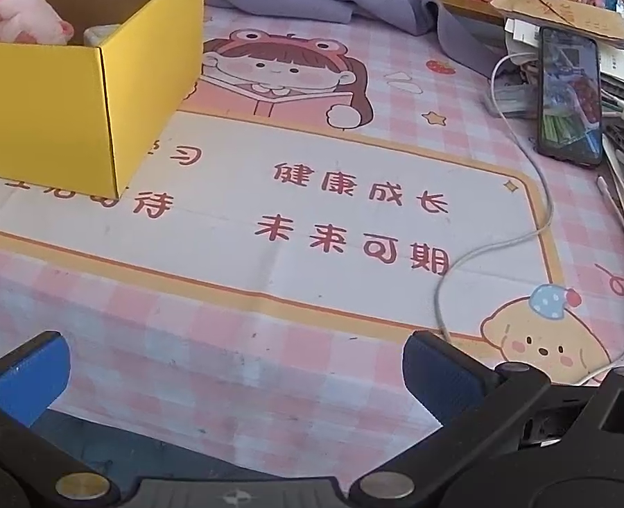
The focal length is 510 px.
**Point 547,323 from point 349,44, distance, in meters? Tell me briefly.**
Roughly 0.422 m.

**Point 328,497 from point 171,115, distance, in meters? Tell me briefly.**
Roughly 0.422 m.

**Point 258,104 from point 312,98, distance, in meters? Tell me briefly.**
Roughly 0.056 m.

**How far back from point 328,497 is point 349,44 along the optical axis, in meters? Tell me briefly.**
by 0.541 m

